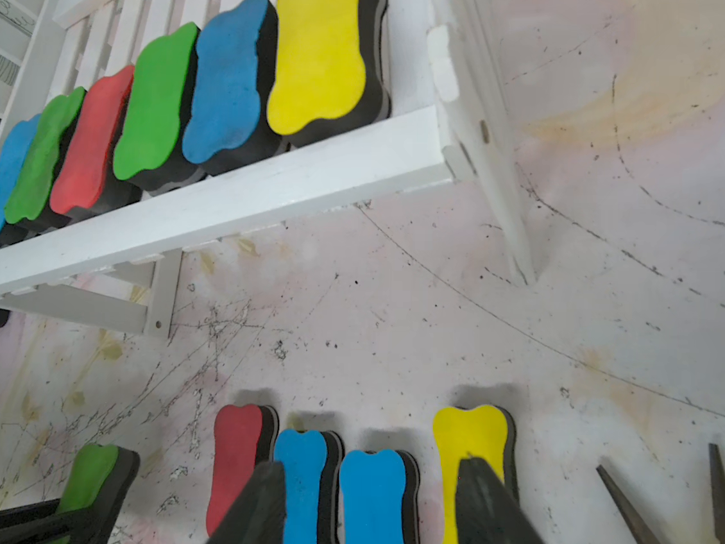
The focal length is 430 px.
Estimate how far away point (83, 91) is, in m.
0.223
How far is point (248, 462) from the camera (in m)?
0.260
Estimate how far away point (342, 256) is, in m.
0.301
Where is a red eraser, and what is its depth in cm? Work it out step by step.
Location: (78, 187)
Endpoints: (71, 210), (121, 70)
Span in pixels = √((121 - 71)² + (210 - 70)²) = 149 px
True span ≈ 6.9 cm
Distance from the camera = focal length × true span / span in pixels = 430 × 6.9 / 149 = 19.9 cm
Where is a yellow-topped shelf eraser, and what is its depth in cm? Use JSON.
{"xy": [330, 96], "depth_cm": 13.9}
